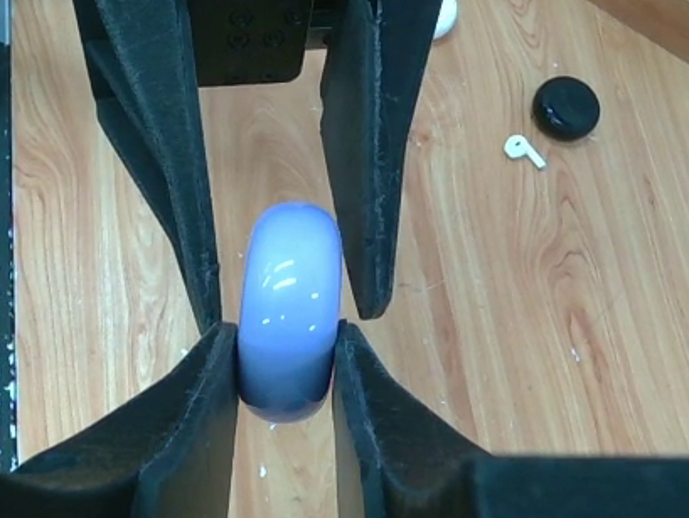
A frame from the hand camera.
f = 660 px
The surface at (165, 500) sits seven centimetres from the camera.
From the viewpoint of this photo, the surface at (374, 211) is fifteen centimetres away.
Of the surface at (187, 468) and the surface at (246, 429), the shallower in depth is the surface at (187, 468).
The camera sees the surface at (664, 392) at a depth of forty-five centimetres.
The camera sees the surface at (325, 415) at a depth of forty centimetres.
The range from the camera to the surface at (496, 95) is forty-nine centimetres.
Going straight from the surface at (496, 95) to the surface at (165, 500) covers forty-six centimetres.
